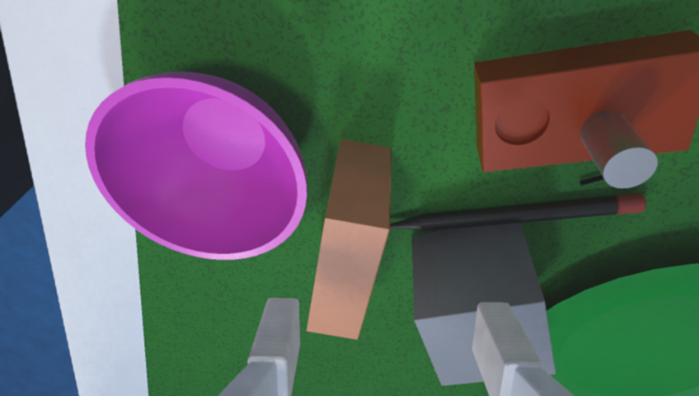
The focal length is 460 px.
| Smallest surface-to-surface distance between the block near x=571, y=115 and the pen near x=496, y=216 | 3.7 cm |
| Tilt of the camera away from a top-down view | 39 degrees |
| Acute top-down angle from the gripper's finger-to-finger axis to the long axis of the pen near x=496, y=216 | 12 degrees |
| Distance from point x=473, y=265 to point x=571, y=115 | 8.9 cm |
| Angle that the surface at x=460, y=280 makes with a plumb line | 0 degrees |
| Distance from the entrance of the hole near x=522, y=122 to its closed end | 0.4 cm |
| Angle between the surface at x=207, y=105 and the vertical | 90 degrees |
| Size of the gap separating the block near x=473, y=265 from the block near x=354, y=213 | 2.5 cm |
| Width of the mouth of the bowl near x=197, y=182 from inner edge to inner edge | 9.1 cm |
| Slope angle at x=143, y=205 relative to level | 72 degrees |
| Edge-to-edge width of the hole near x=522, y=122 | 2.3 cm |
